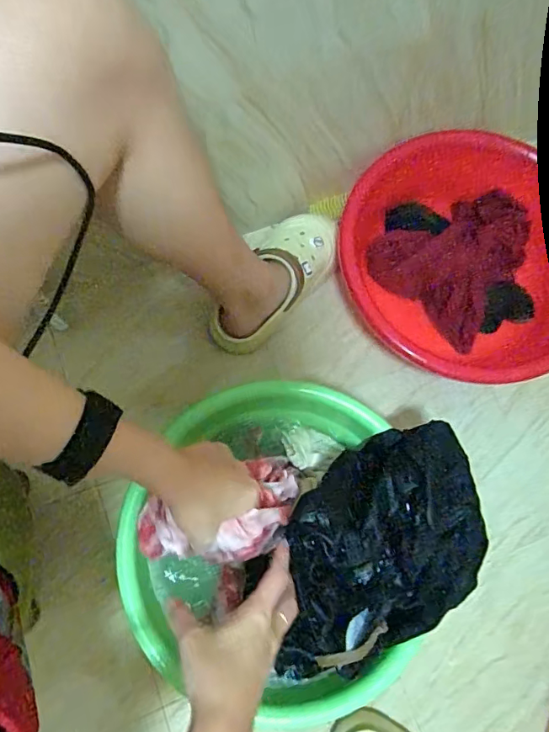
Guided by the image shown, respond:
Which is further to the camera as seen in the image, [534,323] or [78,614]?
[534,323]

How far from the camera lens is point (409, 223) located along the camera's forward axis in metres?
0.715

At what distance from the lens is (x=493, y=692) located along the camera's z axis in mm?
626

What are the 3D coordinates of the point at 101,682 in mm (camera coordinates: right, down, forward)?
(-217, 398, 608)

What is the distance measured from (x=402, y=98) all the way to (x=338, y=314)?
11.54 inches

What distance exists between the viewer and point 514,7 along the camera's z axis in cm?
50.9

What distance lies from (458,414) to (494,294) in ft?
0.619

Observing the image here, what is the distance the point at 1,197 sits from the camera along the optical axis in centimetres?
30.5

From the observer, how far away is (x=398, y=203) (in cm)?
70.6

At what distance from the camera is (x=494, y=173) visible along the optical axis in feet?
2.290

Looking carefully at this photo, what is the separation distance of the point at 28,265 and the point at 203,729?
0.329 meters

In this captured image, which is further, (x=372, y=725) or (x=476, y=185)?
(x=476, y=185)

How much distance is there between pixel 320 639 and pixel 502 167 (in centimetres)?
66.1

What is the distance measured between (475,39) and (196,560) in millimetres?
682

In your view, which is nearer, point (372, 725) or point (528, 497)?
point (372, 725)

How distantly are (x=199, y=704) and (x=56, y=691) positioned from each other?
39.9 centimetres

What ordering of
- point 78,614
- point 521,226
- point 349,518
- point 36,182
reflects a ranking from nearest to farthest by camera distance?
point 36,182
point 349,518
point 78,614
point 521,226

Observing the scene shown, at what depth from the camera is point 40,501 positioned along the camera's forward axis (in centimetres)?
66.5

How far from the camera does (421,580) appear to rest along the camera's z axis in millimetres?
519

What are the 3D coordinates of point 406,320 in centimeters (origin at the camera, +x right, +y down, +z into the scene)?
(20.0, -6.8, 73.5)

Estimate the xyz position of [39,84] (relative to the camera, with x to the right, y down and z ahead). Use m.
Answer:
(-0.176, -0.212, 0.364)

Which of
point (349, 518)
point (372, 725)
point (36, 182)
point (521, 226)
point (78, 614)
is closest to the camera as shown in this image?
point (36, 182)

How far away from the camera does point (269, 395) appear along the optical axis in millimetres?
589
